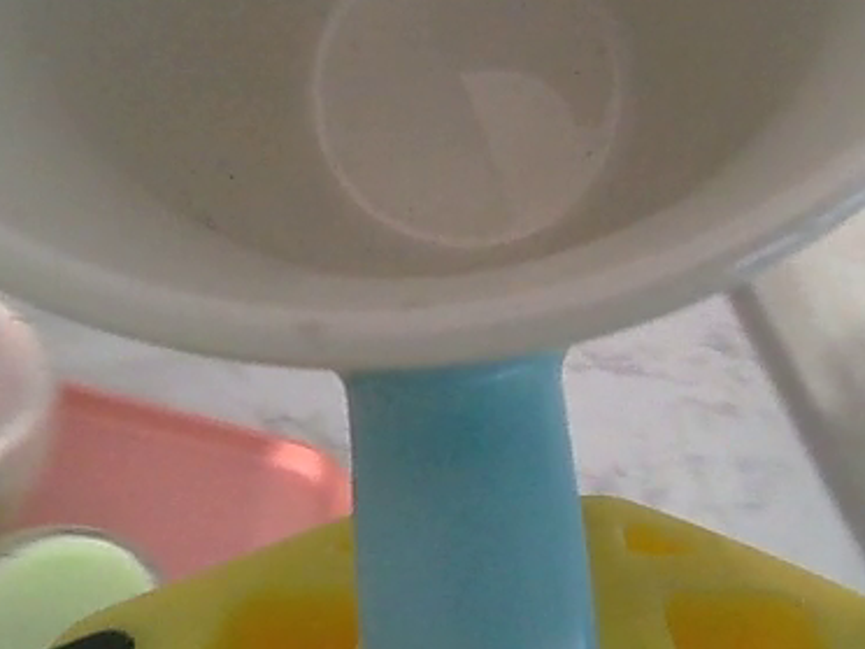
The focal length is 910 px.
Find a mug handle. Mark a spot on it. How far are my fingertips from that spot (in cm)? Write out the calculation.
Where the fingertips would meet: at (513, 543), depth ≈ 9.5 cm
Mug handle: at (461, 498), depth ≈ 5.5 cm
Ahead = object depth - fingertip depth = 5.5 - 9.5 = -4.0 cm
Right of the fingertips ≈ -0.4 cm
Down from the fingertips ≈ -1.5 cm
Total distance = √(ahead² + right² + down²) = √((-4.0)² + (-0.4)² + (-1.5)²) = 4.3 cm
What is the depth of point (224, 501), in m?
0.385
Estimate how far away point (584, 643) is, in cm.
5.5
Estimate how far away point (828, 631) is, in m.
0.065
